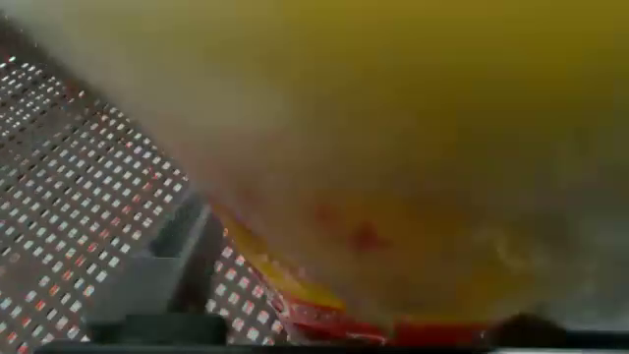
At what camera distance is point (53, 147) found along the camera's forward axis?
0.917 feet

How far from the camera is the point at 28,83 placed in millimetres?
323

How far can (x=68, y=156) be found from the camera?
27.4 centimetres

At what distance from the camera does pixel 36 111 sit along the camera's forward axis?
299 millimetres

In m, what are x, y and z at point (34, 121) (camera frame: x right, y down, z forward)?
(-0.258, -0.056, 0.294)

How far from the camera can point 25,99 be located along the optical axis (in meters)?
0.31

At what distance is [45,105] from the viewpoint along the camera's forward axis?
11.97 inches

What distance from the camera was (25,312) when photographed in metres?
0.21

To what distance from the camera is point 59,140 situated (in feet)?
0.92

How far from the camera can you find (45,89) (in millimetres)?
318
